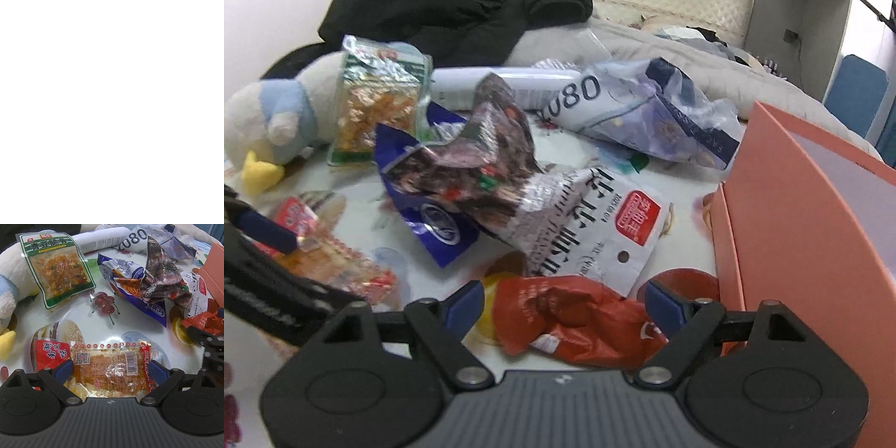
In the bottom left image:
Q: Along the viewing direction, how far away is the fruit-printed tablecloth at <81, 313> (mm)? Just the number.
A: 195
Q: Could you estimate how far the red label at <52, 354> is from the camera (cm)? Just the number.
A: 15.8
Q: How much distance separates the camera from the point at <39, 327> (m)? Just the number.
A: 0.182
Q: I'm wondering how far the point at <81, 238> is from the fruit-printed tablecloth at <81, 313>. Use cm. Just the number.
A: 20.3
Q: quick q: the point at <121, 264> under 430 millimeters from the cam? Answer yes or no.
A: yes
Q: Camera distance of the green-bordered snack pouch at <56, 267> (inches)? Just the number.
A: 6.5
